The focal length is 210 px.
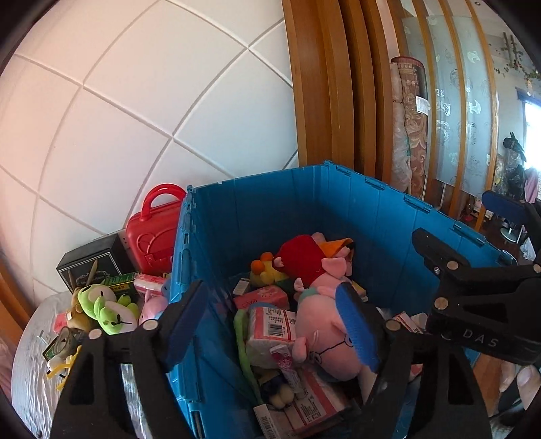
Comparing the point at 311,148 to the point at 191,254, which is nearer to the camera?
the point at 191,254

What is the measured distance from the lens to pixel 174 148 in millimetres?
590

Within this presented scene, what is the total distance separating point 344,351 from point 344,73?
792mm

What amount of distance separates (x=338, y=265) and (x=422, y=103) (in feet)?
3.38

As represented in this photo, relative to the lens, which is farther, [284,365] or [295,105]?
[295,105]

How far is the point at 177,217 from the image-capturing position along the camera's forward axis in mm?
537

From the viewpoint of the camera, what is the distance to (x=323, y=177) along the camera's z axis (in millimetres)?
575

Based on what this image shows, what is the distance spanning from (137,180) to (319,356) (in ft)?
2.26

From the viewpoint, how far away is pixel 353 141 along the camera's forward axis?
27.06 inches

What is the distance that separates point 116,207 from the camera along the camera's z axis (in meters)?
0.57

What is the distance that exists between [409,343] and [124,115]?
0.77 meters

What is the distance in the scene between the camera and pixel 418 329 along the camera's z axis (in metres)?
0.26

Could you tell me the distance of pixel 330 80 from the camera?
57.2 centimetres

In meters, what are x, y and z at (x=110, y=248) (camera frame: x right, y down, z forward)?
(-0.495, 0.062, 0.506)

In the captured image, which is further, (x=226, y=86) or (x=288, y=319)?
(x=226, y=86)

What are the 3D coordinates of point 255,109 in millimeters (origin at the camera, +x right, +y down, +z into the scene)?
(-49, -417, 646)

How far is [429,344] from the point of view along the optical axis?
0.193ft
